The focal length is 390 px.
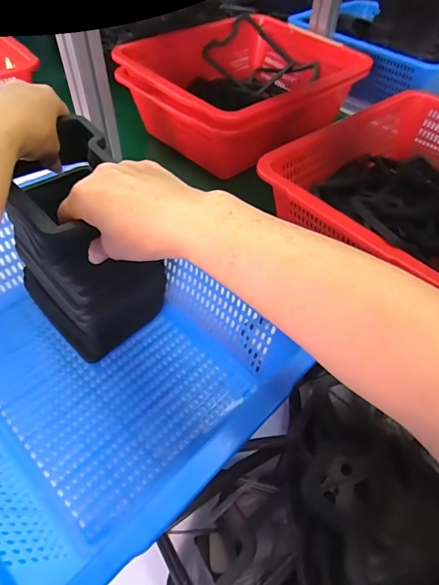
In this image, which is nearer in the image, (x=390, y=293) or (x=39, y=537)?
(x=390, y=293)

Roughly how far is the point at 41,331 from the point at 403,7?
860mm

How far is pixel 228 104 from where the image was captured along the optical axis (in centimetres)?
78.9

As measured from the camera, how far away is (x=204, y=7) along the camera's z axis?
2.742ft

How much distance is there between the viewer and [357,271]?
0.192 meters

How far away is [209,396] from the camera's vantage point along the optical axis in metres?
0.423

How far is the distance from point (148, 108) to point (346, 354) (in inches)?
25.60

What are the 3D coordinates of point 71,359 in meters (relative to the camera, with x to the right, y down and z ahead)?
(-0.169, 0.076, 0.449)

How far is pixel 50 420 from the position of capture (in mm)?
399

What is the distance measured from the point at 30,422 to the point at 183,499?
0.710 ft

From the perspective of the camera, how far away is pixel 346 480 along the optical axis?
26.6 cm

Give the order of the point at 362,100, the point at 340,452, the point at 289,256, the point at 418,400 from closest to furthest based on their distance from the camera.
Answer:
the point at 418,400, the point at 289,256, the point at 340,452, the point at 362,100

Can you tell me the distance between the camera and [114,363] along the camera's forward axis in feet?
1.465

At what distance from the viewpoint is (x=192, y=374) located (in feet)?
1.442

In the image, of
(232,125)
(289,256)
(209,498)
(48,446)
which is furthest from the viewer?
(232,125)

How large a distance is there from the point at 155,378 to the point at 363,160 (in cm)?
48.6

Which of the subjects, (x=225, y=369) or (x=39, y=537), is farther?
(x=225, y=369)

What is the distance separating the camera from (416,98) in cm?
66.7

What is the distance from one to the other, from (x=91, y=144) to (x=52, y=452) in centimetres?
29.3

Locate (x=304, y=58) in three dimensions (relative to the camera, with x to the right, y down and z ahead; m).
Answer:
(0.173, -0.479, 0.802)

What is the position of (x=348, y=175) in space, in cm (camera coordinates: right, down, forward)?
(20.3, -18.4, 61.8)

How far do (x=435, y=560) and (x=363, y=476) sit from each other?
0.189 ft

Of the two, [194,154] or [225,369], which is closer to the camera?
[225,369]
